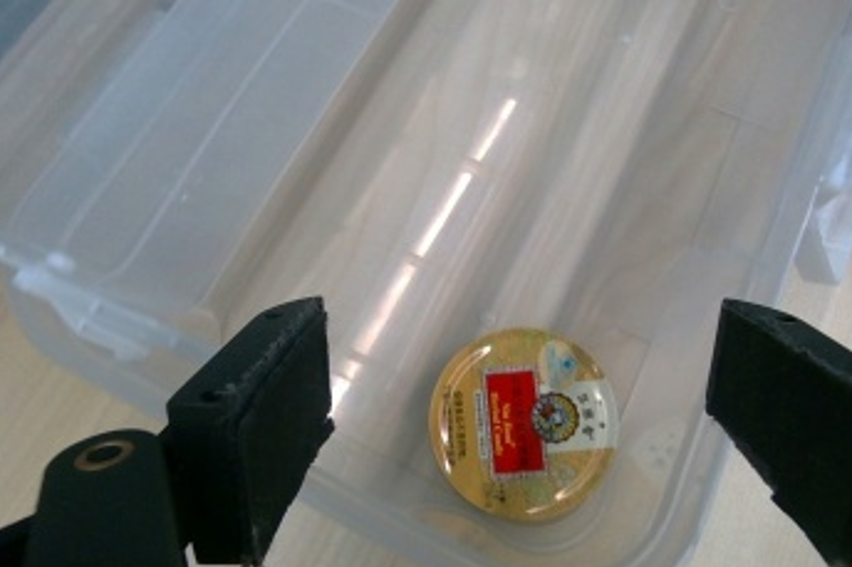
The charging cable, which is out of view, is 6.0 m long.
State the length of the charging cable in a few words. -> 6.0 m long
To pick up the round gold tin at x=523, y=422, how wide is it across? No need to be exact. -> Approx. 7 cm.
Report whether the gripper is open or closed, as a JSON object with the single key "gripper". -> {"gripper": "open"}
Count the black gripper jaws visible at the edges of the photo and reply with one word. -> Two
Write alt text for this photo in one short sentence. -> A round gold tin with a red label sits in a clear plastic container between two black gripper jaws.
